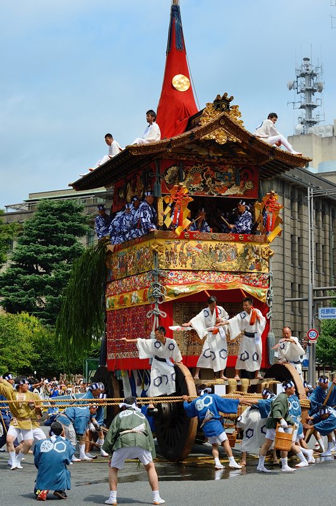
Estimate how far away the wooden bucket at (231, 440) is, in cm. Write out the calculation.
Endpoints: (227, 432), (232, 448)
Physical size ≈ 31.8 cm
Size in pixels = √((232 − 227)² + (448 − 432)²) = 17 px
Focal length ≈ 820 px
Distance from the camera = focal length × physical size ÷ size in pixels = 820 × 31.8 ÷ 17 = 1533.9 cm
